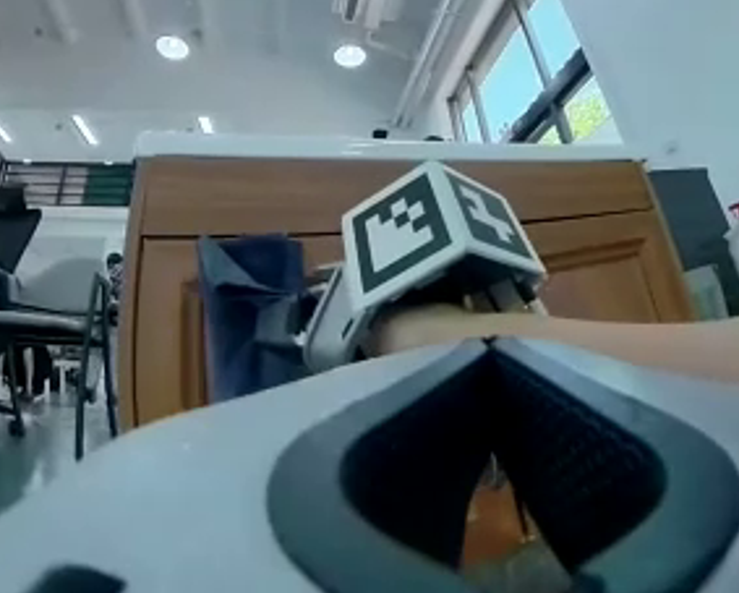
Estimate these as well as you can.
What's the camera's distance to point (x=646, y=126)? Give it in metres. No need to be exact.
2.25 m

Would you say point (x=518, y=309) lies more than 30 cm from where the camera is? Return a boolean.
False

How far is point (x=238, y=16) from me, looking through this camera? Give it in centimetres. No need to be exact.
578 cm

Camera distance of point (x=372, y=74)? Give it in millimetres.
6680 mm

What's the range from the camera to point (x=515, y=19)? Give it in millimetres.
4057 mm

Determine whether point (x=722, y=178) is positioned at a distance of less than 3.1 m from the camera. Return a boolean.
True

